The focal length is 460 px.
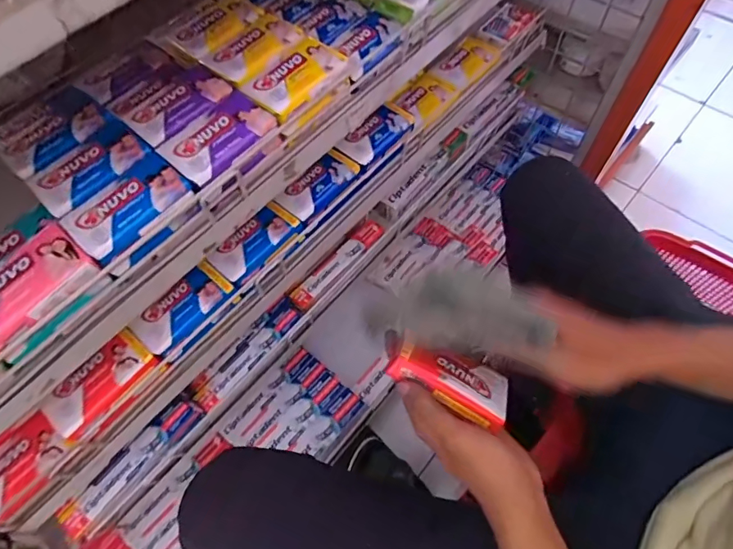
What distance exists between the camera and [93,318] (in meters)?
0.341

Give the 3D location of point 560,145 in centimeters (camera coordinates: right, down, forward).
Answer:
(46.7, -31.1, 108.9)

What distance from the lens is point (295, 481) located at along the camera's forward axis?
0.467 metres

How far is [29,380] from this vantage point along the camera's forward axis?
328 mm

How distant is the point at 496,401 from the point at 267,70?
323 millimetres

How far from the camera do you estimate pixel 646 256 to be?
0.527 metres

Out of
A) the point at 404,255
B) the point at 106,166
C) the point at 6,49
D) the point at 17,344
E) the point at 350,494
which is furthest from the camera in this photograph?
the point at 404,255

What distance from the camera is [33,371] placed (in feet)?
1.074

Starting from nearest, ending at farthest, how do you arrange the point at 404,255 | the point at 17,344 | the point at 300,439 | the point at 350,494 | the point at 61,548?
the point at 17,344 < the point at 350,494 < the point at 61,548 < the point at 300,439 < the point at 404,255

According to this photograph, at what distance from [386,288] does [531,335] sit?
2.040 ft

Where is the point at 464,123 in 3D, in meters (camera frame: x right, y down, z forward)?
(0.161, -0.246, 0.740)

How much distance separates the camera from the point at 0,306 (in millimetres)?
293

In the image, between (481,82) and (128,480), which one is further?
(481,82)

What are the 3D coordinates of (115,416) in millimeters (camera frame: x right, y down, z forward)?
(-231, 131, 428)

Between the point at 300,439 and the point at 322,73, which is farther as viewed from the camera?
the point at 300,439

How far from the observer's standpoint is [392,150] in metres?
0.536

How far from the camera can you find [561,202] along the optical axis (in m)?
0.554

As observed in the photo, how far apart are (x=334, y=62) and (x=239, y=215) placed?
15.0 centimetres

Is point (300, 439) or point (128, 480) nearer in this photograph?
point (128, 480)

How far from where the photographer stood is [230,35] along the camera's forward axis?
400mm

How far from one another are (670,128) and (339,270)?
3.676 ft

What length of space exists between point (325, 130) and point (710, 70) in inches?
58.78

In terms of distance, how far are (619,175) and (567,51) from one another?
1.973 feet
